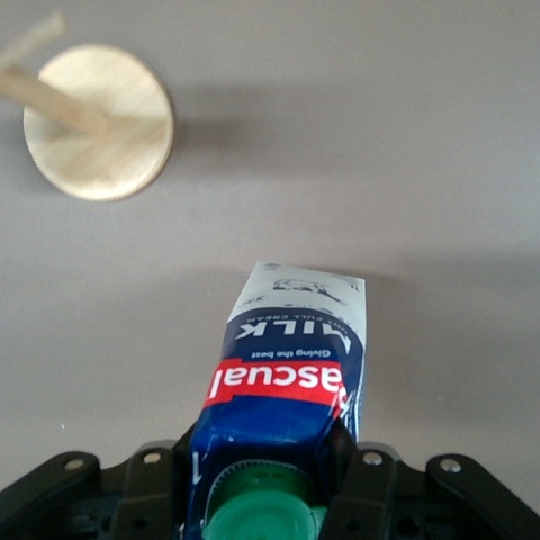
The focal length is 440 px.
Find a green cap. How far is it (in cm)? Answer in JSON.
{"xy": [259, 503], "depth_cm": 11.5}
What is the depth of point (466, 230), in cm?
37.1
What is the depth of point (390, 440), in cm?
39.3
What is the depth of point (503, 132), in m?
0.361
